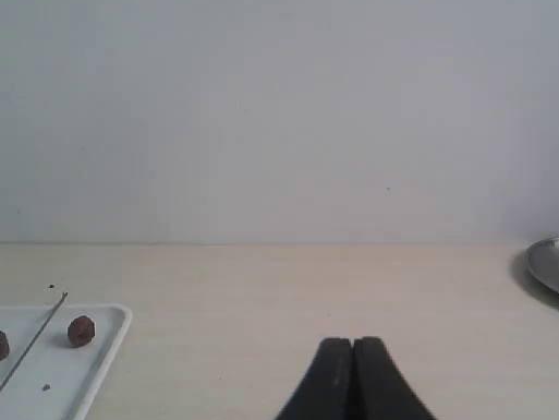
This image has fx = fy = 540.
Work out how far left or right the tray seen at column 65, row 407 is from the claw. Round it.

left by 21 centimeters

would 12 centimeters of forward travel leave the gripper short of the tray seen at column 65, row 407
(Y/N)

Y

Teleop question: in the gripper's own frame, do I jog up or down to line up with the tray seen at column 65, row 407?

down

